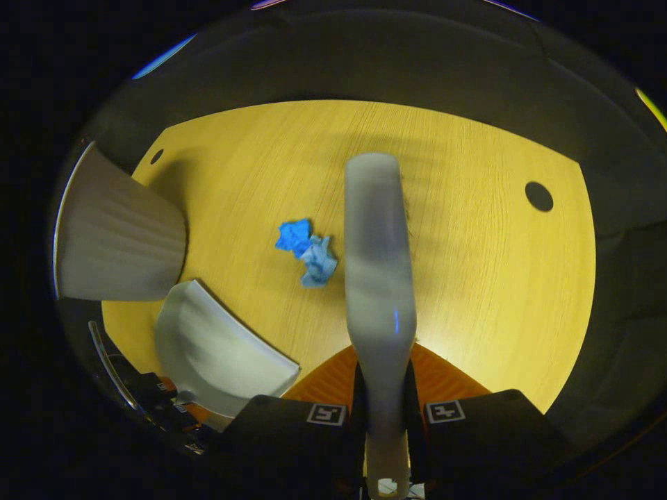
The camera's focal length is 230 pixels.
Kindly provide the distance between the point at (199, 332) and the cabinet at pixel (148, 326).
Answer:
Cabinet not visible.
hey which is further back, the yellow wood-grain worktop at pixel (487, 278) or the point at (198, 314)
Answer:
The point at (198, 314).
